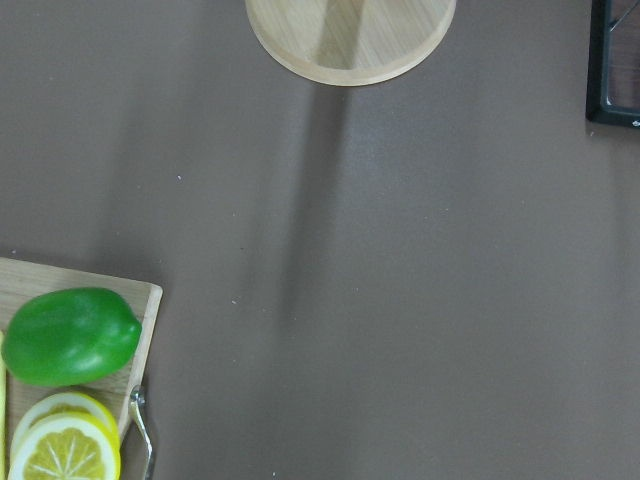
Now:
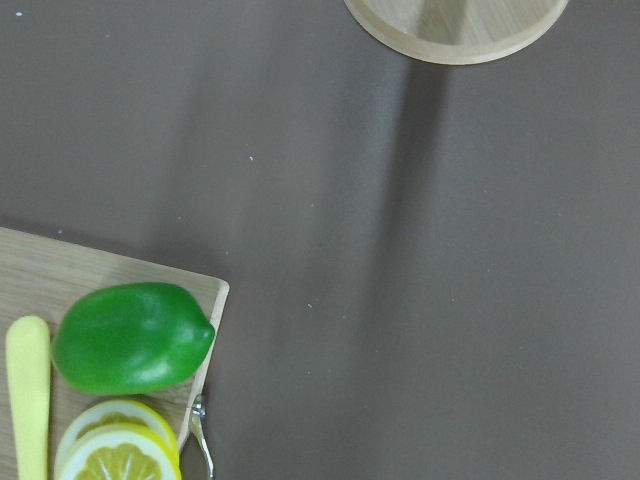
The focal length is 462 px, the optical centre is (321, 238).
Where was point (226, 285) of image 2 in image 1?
[159, 289]
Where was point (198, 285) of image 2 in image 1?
[132, 289]
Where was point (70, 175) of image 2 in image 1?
[21, 202]
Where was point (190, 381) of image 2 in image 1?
[127, 373]
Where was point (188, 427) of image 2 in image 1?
[128, 413]
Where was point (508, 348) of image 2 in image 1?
[406, 327]
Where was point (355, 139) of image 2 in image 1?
[269, 155]
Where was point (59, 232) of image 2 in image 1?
[13, 252]
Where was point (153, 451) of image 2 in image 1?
[94, 433]
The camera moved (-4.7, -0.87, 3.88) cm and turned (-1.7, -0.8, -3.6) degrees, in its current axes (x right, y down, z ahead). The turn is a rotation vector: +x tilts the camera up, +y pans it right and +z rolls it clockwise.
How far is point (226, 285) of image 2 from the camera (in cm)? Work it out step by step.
Match in image 1: (159, 289)
Lens distortion: small
Corrected for the turn = (159, 289) rotated by (1.7, 0.8, 3.6) degrees = (164, 265)
Shift in x = 164 - 226 = -62 px
Pixels from centre = 164 - 321 = -157 px
Depth = (focal length * move right - pixels from centre * move ahead) / shift = (462 * (-4.7) - (-157) * 3.88) / (-62) = (-2171.4 - (-609.16)) / (-62) = -1562.24 / (-62) = 25.2 cm
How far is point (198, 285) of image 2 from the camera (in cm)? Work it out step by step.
Match in image 1: (132, 289)
Lens distortion: small
Corrected for the turn = (132, 289) rotated by (1.7, 0.8, 3.6) degrees = (138, 263)
Shift in x = 138 - 198 = -60 px
Pixels from centre = 138 - 321 = -183 px
Depth = (focal length * move right - pixels from centre * move ahead) / shift = (462 * (-4.7) - (-183) * 3.88) / (-60) = (-2171.4 - (-710.04)) / (-60) = -1461.36 / (-60) = 24.4 cm
